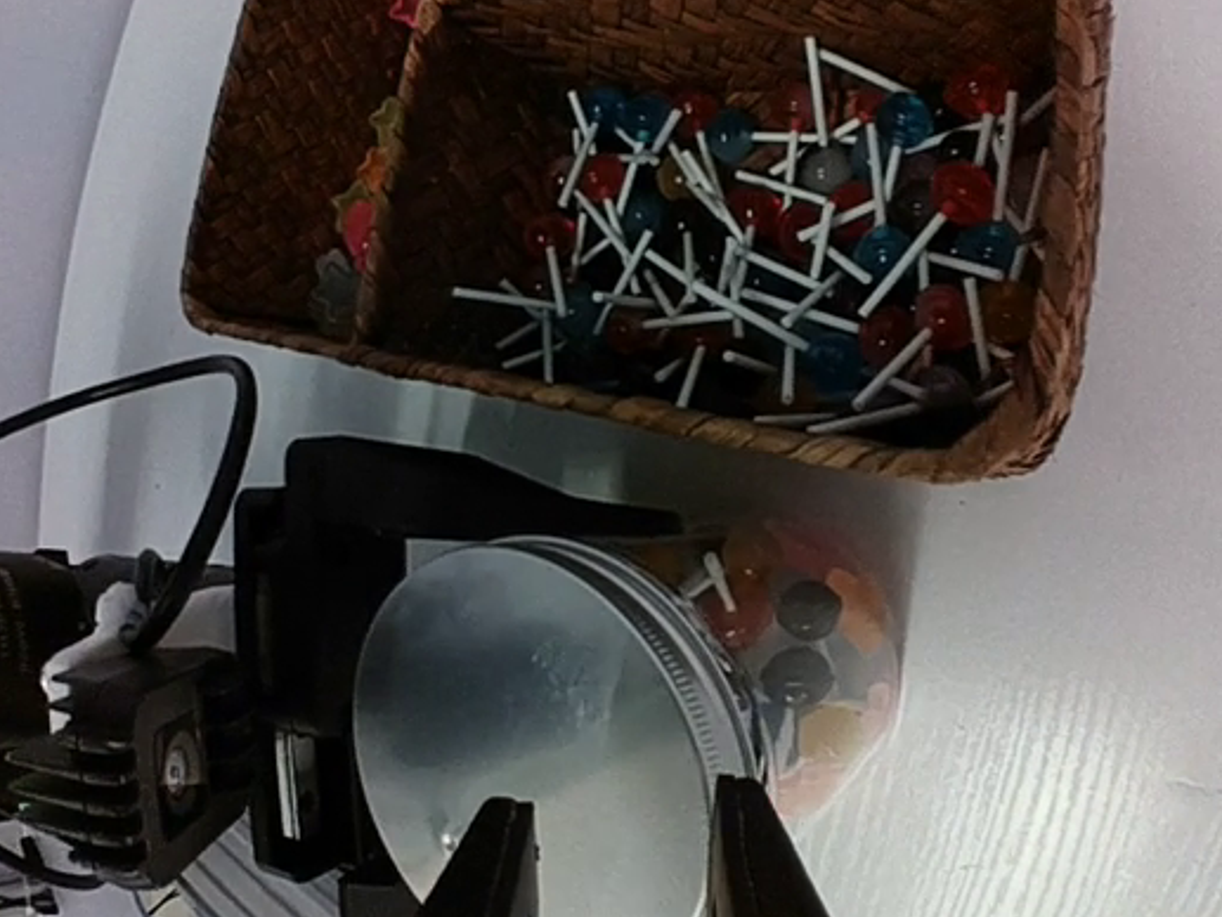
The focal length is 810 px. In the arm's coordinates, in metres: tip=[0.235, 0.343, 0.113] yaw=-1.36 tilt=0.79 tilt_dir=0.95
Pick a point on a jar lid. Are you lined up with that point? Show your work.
Jar lid: at (530, 674)
Going straight down, the gripper lands at: (681, 782)
Offset right in the picture ≈ -0.029 m
Offset up in the picture ≈ 0.013 m
Picture right, in the arm's axes = (cos(yaw), sin(yaw)) = (cos(-1.36), sin(-1.36)) = (0.209, -0.978)
Picture up, in the arm's axes = (-sin(yaw), cos(yaw)) = (0.978, 0.209)
Move = offset right × picture right + offset up × picture up = -0.029 × (0.209, -0.978) + 0.013 × (0.978, 0.209) = (0.007, 0.031) m
New position = tip + move = (0.235, 0.343) + (0.007, 0.031) = (0.242, 0.374) m
Distance to move = √(0.007² + 0.031²) = 0.032 m
Lined up (within 0.02 m)? 0.032 ≥ 0.02, so no
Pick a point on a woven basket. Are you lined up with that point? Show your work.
Woven basket: at (535, 12)
Going straight down, the gripper lands at: (681, 782)
Offset right in the picture ≈ -0.057 m
Offset up in the picture ≈ 0.164 m
Picture right, in the arm's axes = (cos(yaw), sin(yaw)) = (cos(-1.36), sin(-1.36)) = (0.209, -0.978)
Picture up, in the arm's axes = (-sin(yaw), cos(yaw)) = (0.978, 0.209)
Move = offset right × picture right + offset up × picture up = -0.057 × (0.209, -0.978) + 0.164 × (0.978, 0.209) = (0.148, 0.090) m
New position = tip + move = (0.235, 0.343) + (0.148, 0.090) = (0.383, 0.433) m
Distance to move = √(0.148² + 0.090²) = 0.173 m
Lined up (within 0.02 m)? 0.173 ≥ 0.02, so no
